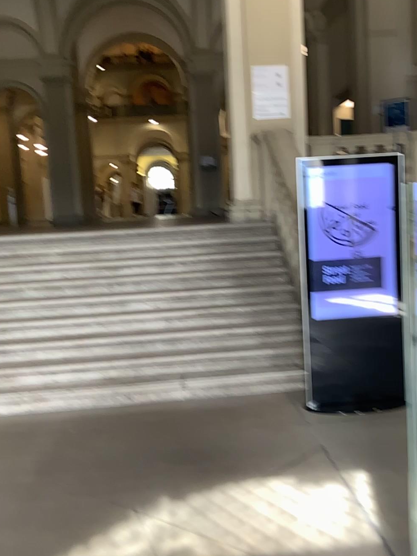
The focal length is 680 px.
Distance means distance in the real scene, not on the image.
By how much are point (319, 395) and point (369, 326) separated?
0.62 meters

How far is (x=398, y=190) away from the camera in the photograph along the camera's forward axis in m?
4.84

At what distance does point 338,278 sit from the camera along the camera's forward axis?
4.91 meters

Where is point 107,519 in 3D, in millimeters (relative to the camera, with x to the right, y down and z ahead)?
(-500, 1195, 3371)

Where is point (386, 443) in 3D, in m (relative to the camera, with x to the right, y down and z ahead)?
(1.09, 1.01, 4.12)

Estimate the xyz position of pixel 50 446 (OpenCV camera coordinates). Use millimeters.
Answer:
(-1039, 1109, 4491)

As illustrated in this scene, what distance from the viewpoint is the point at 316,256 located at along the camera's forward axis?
4907 mm

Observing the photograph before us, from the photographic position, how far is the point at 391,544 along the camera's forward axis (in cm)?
291

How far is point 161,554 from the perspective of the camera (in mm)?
2983

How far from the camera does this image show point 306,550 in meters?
2.92

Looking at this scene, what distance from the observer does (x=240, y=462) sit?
4003 mm

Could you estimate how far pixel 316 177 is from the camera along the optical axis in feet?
16.0

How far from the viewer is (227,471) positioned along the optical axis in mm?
3881
